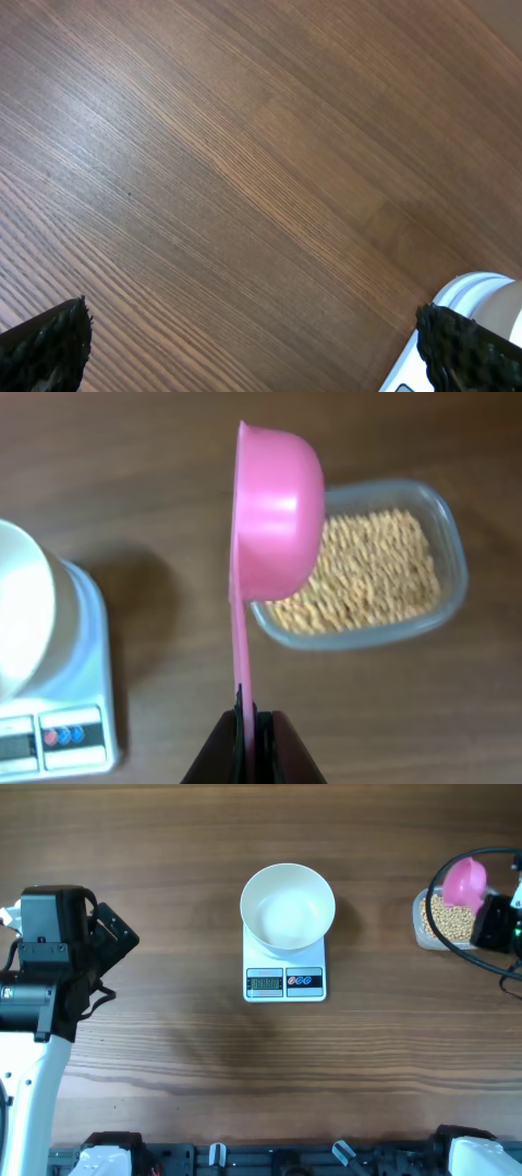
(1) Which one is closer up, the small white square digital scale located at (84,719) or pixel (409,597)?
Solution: pixel (409,597)
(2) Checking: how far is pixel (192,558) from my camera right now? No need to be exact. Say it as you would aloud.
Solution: thirty-nine centimetres
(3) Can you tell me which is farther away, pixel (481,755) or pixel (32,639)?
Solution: pixel (32,639)
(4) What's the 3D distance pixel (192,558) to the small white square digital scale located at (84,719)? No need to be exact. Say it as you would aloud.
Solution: nineteen centimetres
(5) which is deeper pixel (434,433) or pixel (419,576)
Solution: pixel (434,433)
